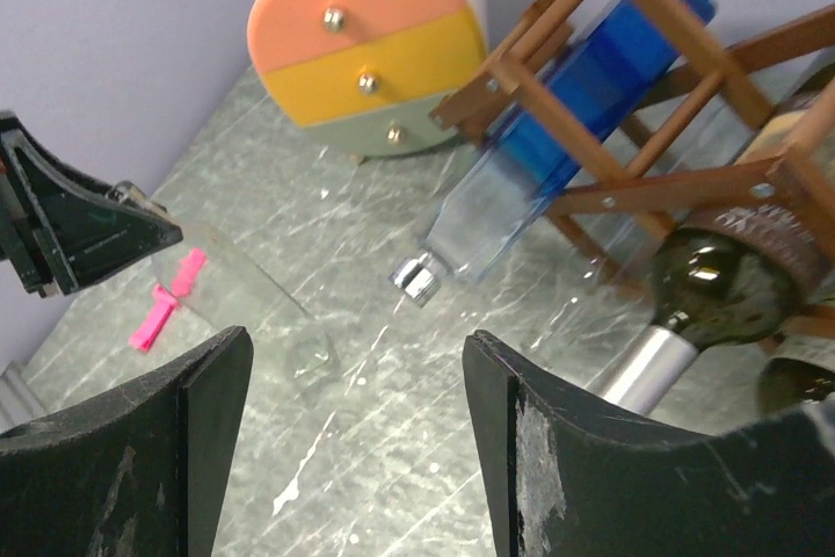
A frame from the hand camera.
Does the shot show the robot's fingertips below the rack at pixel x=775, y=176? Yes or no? yes
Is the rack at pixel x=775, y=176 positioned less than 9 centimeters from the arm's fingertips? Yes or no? no
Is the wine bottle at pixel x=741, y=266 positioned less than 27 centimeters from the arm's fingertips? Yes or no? yes
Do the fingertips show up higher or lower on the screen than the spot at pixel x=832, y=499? higher
